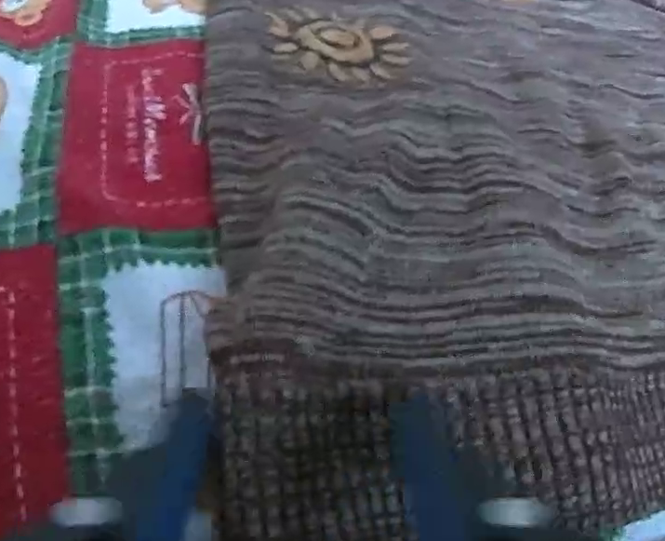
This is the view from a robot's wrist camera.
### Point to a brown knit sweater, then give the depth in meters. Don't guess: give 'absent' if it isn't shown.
x=502, y=206, 0.160 m

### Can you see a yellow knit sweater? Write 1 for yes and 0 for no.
0

